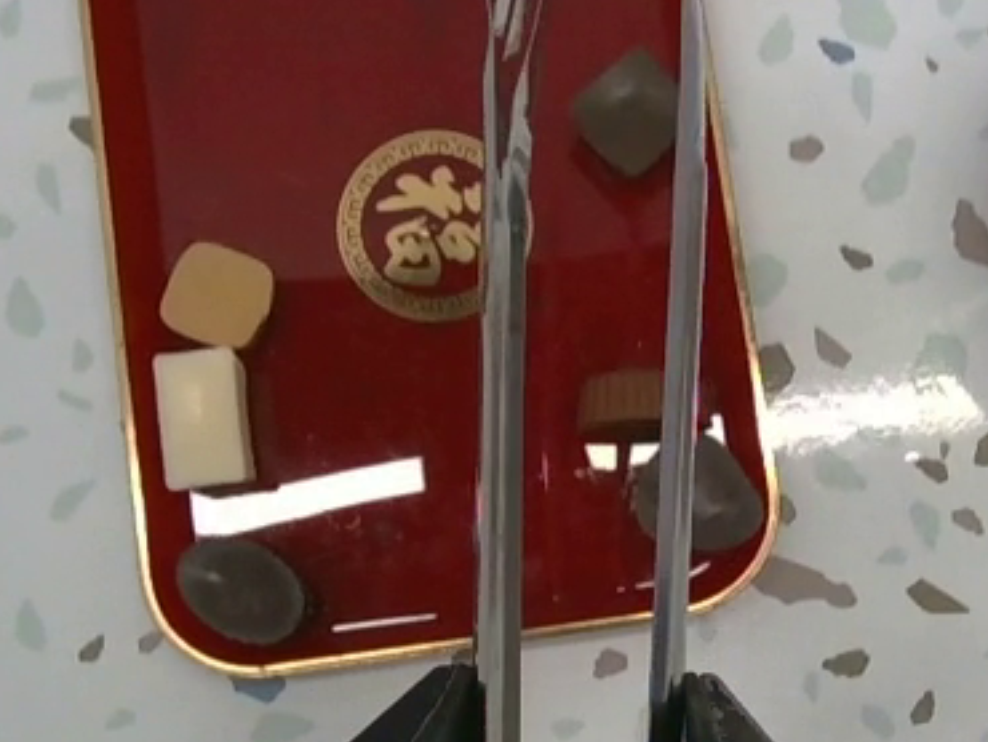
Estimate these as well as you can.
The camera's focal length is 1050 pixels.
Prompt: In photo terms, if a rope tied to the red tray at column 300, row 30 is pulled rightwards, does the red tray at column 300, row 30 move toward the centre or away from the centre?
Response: toward the centre

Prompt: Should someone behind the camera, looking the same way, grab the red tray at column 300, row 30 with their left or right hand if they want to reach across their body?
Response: right

